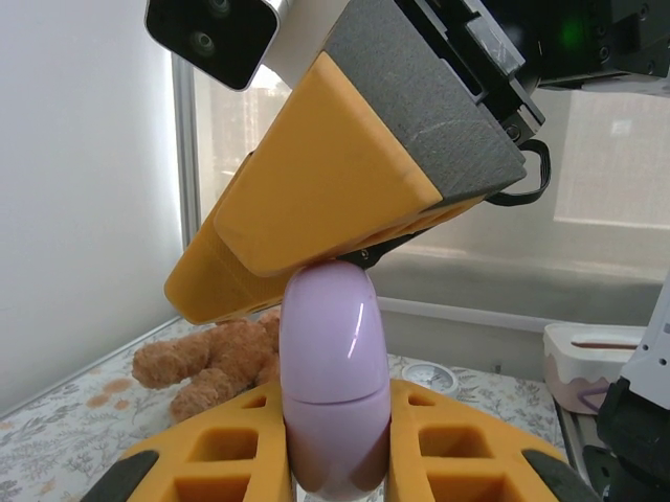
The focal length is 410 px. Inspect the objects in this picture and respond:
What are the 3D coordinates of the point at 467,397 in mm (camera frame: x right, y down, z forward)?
(206, 221, 618)

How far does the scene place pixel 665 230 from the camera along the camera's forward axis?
67.2 cm

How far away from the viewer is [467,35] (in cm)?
10.9

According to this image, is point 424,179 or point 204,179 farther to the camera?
point 204,179

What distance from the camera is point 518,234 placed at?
29.19 inches

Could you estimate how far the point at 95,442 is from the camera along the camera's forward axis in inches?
20.06

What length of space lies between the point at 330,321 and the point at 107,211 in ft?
2.560

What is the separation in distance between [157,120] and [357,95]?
84.7 centimetres

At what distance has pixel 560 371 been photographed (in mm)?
583

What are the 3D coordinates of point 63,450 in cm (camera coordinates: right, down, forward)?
(-32.5, 24.2, 49.6)

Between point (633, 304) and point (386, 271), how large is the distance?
0.434 m

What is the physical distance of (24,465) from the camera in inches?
18.63

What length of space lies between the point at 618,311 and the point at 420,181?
2.671ft

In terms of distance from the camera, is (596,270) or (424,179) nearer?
(424,179)

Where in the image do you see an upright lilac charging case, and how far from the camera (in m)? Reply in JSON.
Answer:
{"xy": [335, 387], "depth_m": 0.068}

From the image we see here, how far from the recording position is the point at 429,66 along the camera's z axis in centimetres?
8.5

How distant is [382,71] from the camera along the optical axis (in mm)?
78

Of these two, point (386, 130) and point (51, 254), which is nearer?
point (386, 130)
